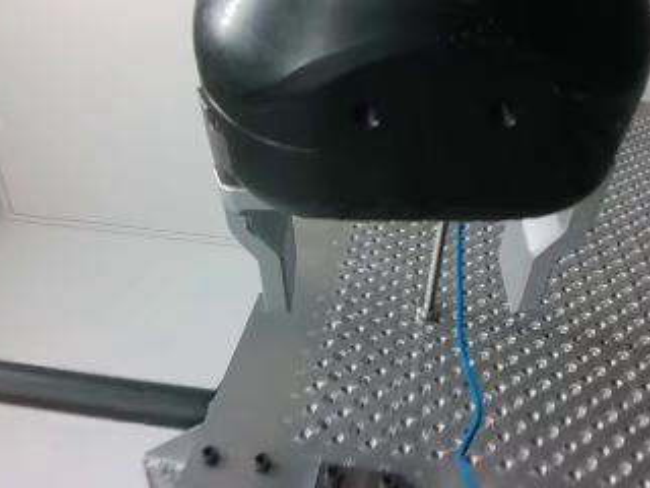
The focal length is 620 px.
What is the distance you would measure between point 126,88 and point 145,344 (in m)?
0.62

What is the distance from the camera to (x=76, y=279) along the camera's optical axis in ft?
5.27

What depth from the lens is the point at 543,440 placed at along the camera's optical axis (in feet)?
1.23

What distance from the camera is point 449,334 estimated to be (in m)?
0.45

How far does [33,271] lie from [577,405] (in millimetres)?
1532

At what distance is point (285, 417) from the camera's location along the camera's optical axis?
1.263ft

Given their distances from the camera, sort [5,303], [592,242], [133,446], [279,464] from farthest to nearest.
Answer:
1. [5,303]
2. [133,446]
3. [592,242]
4. [279,464]

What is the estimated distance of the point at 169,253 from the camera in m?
1.71

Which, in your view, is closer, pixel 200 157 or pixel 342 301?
pixel 342 301

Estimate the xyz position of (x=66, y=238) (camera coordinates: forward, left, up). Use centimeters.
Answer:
(175.0, 71.5, 1.3)

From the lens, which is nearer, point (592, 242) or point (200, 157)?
point (592, 242)

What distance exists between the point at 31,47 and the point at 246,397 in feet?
4.60

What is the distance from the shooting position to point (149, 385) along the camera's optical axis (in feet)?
1.45

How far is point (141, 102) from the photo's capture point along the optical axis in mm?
1554

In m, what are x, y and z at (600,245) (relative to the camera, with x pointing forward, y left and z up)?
(0.555, -0.251, -0.001)

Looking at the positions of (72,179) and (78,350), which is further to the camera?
(72,179)

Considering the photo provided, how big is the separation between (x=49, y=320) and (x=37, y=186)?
44.6 centimetres

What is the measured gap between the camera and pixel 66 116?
5.259 feet

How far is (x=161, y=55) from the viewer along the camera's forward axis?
147.9 centimetres

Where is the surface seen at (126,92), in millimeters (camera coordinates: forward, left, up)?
(1545, 482, 369)

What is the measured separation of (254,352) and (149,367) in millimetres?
1012

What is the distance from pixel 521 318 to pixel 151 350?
1.10m

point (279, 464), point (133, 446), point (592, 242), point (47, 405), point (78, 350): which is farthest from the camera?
point (78, 350)
